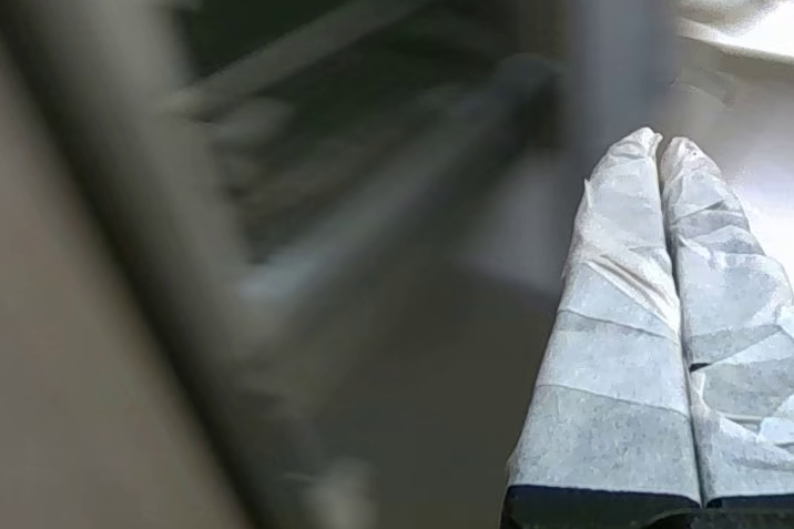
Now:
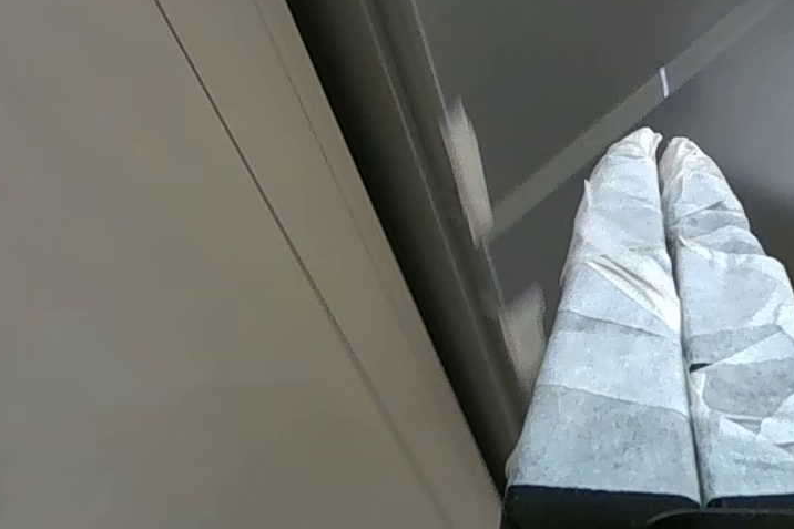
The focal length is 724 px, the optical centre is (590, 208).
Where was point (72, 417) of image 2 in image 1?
out of view
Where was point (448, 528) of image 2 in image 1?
out of view
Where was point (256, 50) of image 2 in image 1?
[0, 312]
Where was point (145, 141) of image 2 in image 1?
out of view
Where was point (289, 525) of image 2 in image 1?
out of view
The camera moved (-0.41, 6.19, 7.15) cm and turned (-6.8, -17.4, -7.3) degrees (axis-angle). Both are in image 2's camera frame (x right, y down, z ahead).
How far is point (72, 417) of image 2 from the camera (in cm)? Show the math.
Same point in image 1: out of view, so can't triangulate
Depth by eye ≈ 43.9 cm
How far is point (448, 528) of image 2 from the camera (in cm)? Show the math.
Same point in image 1: out of view, so can't triangulate
Depth by eye ≈ 85.8 cm
